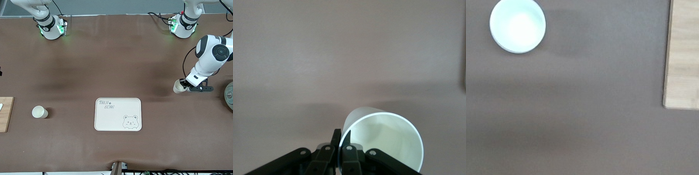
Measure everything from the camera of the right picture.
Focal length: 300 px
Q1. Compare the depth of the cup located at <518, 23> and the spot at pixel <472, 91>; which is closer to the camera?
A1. The cup located at <518, 23> is nearer.

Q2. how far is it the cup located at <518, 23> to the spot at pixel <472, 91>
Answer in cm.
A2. Close to 15.1cm.

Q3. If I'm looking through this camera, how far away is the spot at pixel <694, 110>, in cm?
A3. Approximately 50.5cm.

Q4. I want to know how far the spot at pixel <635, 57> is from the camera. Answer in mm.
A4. Depth: 497mm.

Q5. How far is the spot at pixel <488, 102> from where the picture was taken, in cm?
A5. It's about 51.1cm away.

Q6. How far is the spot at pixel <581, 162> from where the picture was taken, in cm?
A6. Around 52.1cm.

